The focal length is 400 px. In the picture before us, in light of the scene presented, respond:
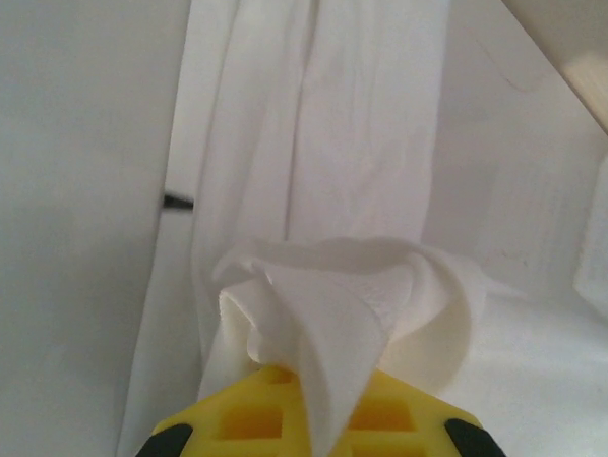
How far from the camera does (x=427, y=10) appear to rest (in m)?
0.319

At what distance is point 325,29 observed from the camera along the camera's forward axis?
0.264 metres

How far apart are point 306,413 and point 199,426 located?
1.7cm

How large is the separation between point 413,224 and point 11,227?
25.3 centimetres

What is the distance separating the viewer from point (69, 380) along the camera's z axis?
18.5 centimetres

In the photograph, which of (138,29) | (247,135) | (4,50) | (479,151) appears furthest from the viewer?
(479,151)

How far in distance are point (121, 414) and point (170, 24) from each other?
200mm

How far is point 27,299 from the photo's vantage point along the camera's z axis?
17.7cm

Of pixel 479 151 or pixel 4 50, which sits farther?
pixel 479 151

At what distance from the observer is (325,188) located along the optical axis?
0.870 ft

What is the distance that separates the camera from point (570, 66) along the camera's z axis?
43.2cm

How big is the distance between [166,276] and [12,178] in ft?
0.261

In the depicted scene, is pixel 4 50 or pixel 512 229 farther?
pixel 512 229

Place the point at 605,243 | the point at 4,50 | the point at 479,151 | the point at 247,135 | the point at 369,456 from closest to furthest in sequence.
the point at 369,456 < the point at 4,50 < the point at 247,135 < the point at 479,151 < the point at 605,243

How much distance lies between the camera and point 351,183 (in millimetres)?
277

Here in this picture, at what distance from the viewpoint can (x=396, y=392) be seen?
0.239ft

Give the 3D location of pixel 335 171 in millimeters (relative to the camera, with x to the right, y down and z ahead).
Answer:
(21, -38, 269)

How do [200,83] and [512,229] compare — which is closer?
[200,83]

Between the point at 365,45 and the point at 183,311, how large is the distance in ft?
0.712

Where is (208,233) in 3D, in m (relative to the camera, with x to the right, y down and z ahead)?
(-0.052, 0.003, 0.222)

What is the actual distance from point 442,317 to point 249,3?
0.206 meters

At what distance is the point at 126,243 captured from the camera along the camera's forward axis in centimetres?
19.9

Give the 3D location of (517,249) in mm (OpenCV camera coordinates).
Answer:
(214, 21, 394)
